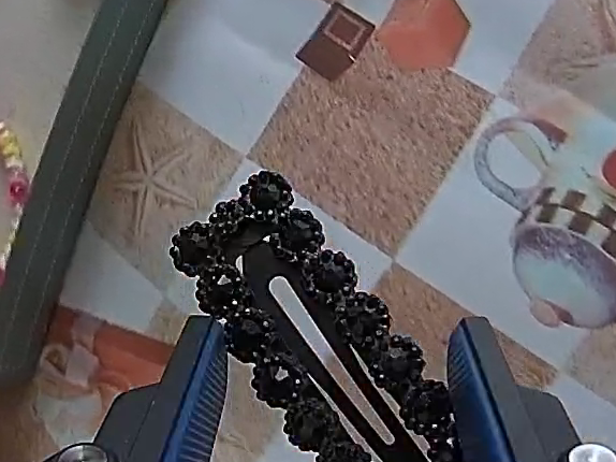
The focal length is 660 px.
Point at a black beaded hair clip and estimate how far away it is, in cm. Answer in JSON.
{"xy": [253, 241], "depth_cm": 12.1}
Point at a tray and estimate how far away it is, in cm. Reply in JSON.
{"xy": [44, 37], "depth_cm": 27.8}
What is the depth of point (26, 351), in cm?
25.3
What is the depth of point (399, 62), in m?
0.226
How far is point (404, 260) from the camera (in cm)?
21.6
